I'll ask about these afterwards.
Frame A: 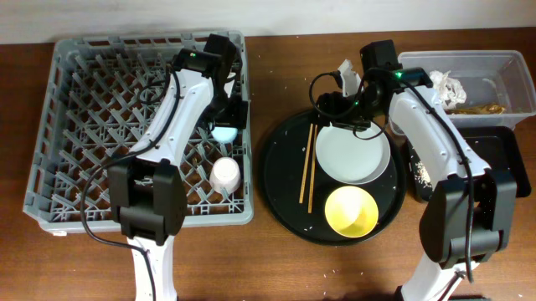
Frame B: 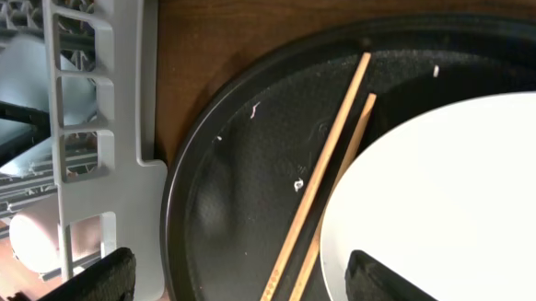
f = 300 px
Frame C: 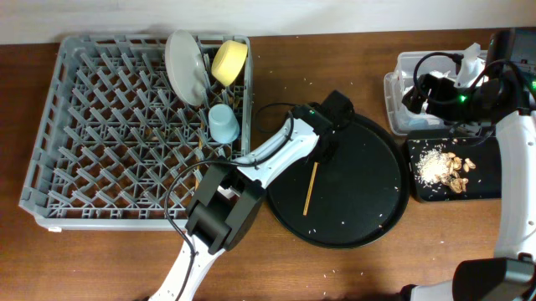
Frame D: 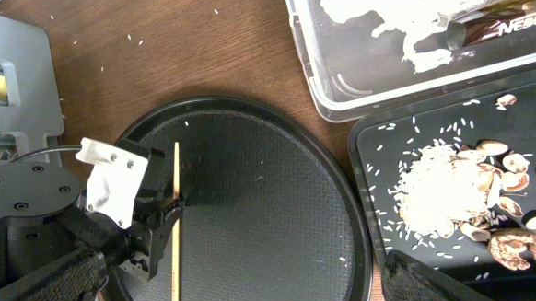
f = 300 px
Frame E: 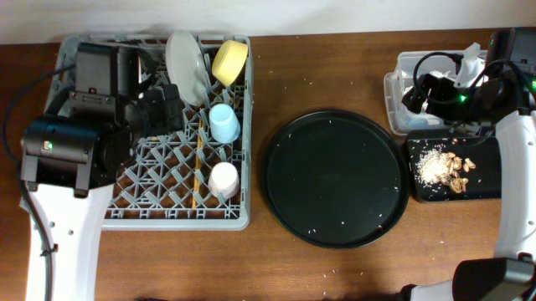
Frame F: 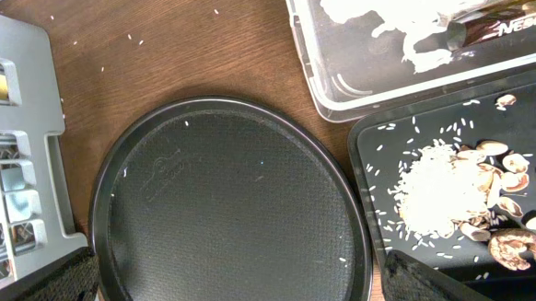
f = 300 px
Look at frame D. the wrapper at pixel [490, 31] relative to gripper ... Right: 20.6 centimetres, up: 6.2 centimetres, forward: 19.4 centimetres.
